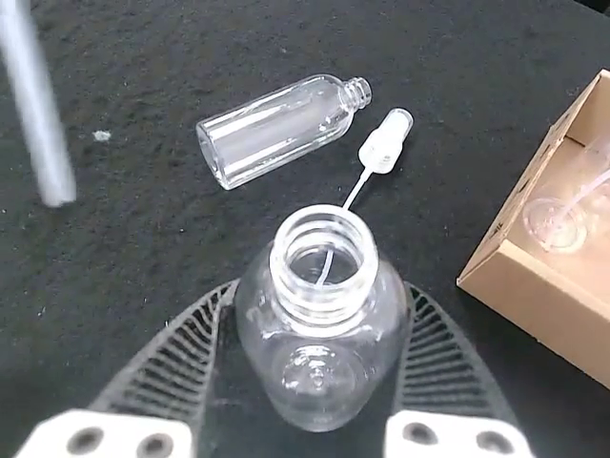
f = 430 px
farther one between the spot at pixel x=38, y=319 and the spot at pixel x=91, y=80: the spot at pixel x=91, y=80
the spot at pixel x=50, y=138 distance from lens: 26.9 centimetres
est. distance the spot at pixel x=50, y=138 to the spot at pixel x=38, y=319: 11.4 centimetres
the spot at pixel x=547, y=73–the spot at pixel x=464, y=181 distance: 11.6 centimetres
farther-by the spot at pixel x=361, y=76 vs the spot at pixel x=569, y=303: 11.1 centimetres
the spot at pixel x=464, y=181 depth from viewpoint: 26.8 centimetres
